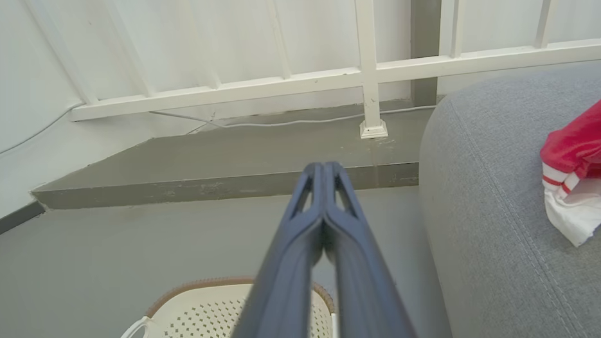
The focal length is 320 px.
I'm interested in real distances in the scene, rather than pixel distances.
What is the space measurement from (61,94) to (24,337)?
591mm

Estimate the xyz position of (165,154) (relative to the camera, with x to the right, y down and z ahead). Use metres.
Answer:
(-0.408, -0.044, 0.967)

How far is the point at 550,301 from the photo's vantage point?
8.69 inches

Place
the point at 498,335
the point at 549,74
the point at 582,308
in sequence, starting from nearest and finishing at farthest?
the point at 582,308 → the point at 498,335 → the point at 549,74

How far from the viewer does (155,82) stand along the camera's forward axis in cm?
102.1

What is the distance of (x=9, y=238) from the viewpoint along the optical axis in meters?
0.910

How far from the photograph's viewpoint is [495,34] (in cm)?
84.6

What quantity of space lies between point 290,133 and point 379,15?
16.77 inches

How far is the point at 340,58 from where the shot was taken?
0.960 m

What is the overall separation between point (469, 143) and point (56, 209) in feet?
3.680

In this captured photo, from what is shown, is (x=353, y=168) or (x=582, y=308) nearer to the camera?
(x=582, y=308)

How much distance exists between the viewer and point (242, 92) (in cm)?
79.5

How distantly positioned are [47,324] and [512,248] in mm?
848

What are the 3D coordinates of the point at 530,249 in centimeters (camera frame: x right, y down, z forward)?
(18.6, 6.5, 24.9)

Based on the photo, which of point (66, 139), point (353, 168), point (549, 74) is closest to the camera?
point (549, 74)

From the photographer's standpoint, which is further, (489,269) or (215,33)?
(215,33)

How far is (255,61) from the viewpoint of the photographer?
3.284 ft

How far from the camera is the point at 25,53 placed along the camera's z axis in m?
0.771

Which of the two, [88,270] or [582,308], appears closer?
[582,308]

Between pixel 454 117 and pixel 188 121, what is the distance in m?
0.873

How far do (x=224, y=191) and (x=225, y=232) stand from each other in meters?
0.120

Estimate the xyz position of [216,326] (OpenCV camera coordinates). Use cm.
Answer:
(-13.7, 25.8, 53.8)

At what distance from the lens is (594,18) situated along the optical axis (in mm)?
779
